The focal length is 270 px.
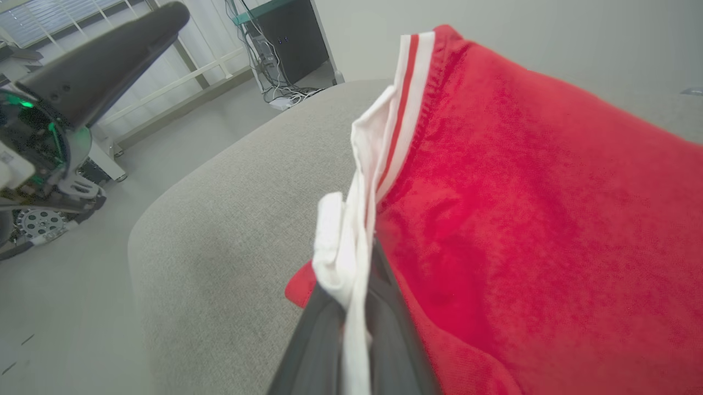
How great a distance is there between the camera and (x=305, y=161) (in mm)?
306

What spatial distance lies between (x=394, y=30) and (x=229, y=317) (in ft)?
2.749

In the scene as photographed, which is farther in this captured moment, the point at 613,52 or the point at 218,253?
the point at 613,52

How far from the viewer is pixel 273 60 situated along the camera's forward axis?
1.580 meters

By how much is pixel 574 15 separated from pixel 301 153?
1.814 ft

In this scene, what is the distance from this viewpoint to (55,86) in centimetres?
10.3

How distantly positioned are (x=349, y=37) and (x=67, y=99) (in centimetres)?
96.5

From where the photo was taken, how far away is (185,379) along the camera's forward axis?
0.628 feet

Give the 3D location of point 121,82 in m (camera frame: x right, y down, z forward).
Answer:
(-0.103, -0.062, 0.118)

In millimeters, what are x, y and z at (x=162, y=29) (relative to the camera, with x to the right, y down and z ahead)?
(-88, -89, 123)

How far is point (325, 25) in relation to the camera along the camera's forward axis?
2.983 ft

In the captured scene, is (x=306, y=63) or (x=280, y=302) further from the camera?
(x=306, y=63)

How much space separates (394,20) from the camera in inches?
28.77

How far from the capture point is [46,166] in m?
0.107

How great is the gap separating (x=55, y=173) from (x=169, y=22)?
0.282 feet

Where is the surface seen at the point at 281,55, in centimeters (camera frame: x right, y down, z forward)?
(-40.1, -95.4, 157.0)

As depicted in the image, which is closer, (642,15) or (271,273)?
(271,273)

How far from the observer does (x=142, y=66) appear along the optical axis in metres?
0.124

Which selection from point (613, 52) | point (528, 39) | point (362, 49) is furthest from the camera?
point (362, 49)

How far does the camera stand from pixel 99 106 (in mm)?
115

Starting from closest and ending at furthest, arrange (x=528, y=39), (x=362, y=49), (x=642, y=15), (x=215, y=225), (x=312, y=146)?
1. (x=215, y=225)
2. (x=312, y=146)
3. (x=642, y=15)
4. (x=528, y=39)
5. (x=362, y=49)

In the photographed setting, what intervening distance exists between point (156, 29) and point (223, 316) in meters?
0.192

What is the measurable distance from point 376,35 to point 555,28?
1.594ft
